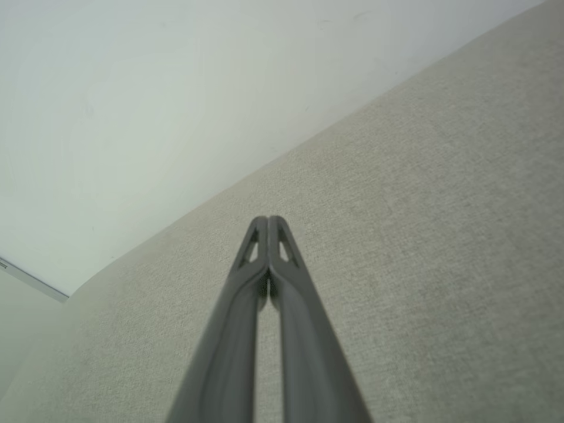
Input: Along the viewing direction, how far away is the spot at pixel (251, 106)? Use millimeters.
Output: 594
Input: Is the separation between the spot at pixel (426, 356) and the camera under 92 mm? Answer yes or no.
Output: no
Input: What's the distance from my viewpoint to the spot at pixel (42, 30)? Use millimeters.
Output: 500
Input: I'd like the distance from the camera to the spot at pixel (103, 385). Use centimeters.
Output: 29
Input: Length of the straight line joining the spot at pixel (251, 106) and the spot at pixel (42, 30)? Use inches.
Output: 17
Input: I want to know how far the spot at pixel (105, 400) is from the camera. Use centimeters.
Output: 27
